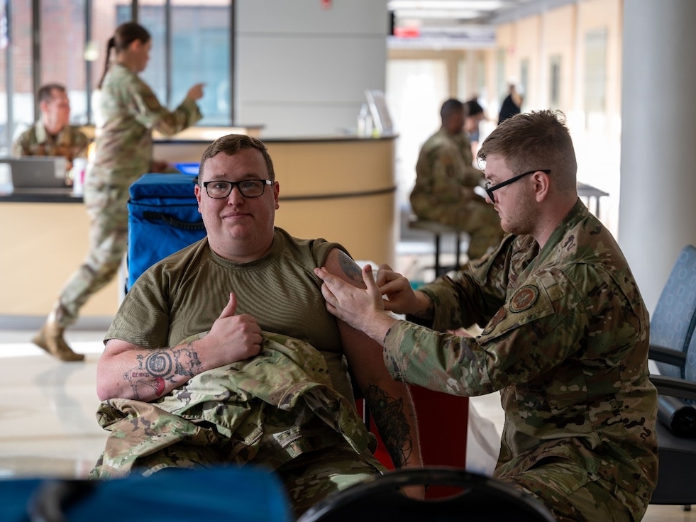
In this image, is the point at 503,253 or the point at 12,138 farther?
the point at 12,138

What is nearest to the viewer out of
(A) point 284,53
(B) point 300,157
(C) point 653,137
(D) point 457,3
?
(C) point 653,137

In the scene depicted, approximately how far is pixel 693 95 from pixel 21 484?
3.70m

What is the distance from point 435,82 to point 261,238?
26.7 m

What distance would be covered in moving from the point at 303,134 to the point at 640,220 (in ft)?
19.4

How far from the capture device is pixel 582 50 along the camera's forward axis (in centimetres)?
1514

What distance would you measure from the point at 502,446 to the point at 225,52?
30.2 ft

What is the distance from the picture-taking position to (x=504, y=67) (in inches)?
889

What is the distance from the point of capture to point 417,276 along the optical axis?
690 centimetres

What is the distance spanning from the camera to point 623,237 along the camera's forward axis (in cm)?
434

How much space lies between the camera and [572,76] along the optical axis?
15.8 m

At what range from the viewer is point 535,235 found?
1.88 m

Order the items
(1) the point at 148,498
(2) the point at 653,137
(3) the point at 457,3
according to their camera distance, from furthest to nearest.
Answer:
1. (3) the point at 457,3
2. (2) the point at 653,137
3. (1) the point at 148,498

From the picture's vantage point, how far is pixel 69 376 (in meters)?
4.55

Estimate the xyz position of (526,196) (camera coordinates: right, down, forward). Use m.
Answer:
(0.35, -0.13, 1.80)

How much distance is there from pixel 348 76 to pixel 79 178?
448 centimetres

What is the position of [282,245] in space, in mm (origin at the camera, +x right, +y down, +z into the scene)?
(-158, -38, 2178)

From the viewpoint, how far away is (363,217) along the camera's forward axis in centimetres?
601

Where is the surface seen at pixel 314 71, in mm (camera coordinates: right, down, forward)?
(-350, -1991, 9551)

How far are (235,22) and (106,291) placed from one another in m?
5.18

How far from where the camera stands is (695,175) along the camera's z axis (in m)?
4.01

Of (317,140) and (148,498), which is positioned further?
(317,140)

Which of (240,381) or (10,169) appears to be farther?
(10,169)
